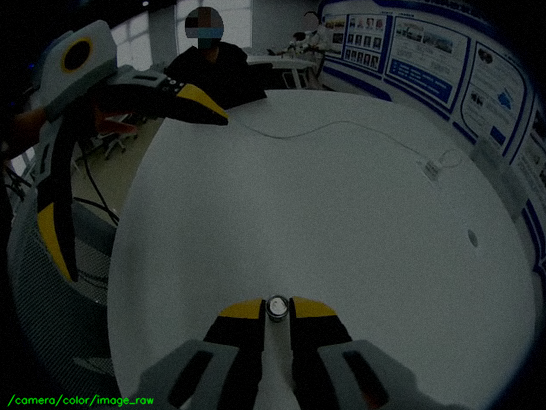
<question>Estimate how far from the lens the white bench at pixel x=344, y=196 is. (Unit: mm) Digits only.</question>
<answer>239</answer>
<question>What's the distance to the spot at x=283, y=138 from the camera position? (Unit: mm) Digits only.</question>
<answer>335</answer>
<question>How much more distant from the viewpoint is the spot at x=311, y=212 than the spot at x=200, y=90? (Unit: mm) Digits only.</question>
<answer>105</answer>
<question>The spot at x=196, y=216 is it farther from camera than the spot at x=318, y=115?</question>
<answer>No</answer>
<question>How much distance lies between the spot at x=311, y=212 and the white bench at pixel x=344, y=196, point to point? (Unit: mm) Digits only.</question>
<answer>59</answer>
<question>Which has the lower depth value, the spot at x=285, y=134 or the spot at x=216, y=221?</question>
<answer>spot at x=216, y=221</answer>
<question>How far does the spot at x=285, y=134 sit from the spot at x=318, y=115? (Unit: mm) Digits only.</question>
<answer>143</answer>
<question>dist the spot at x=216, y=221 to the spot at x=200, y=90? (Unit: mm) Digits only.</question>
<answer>145</answer>
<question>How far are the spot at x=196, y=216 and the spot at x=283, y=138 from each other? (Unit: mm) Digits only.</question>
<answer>219</answer>
